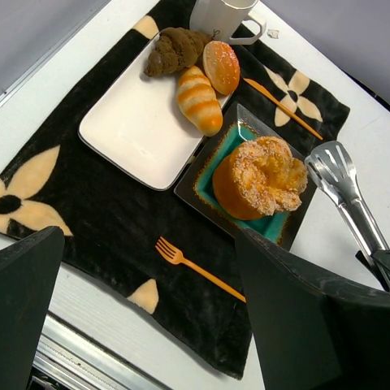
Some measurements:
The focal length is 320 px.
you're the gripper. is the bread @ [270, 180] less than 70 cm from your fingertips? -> yes
